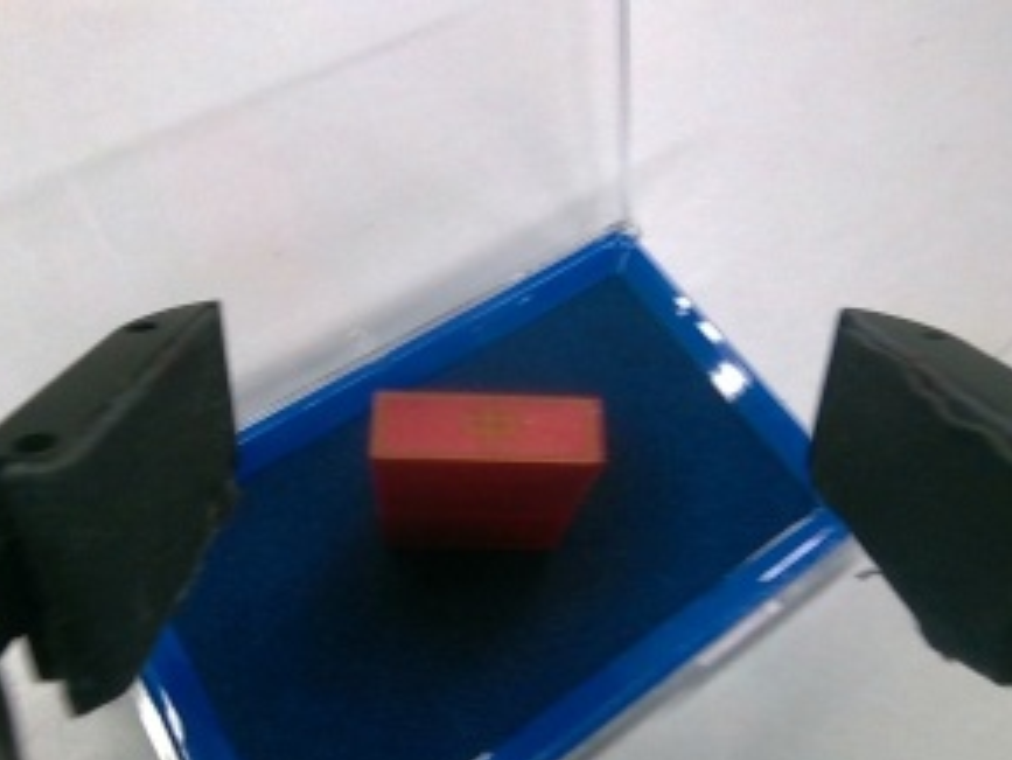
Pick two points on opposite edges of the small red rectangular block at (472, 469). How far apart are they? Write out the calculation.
Physical size: about 3.2 cm
Opposite edges: (372, 469), (600, 469)
Size in pixels = 600 - 372 = 228 px
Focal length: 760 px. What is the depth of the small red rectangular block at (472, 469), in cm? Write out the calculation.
Distance from the camera = focal length * physical size / size in pixels = 760 * 3.2 / 228 = 10.7 cm
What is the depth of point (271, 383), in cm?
17.2
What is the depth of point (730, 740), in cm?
14.4
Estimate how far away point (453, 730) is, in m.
0.13
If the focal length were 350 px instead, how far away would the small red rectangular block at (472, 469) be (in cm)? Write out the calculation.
Distance from the camera = focal length * physical size / size in pixels = 350 * 3.2 / 228 = 4.9 cm
